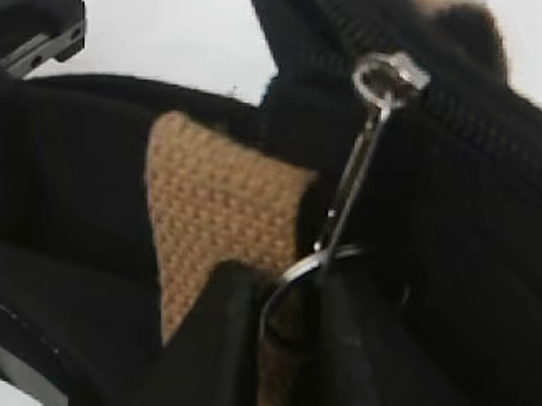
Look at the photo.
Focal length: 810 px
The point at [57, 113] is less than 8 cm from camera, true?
no
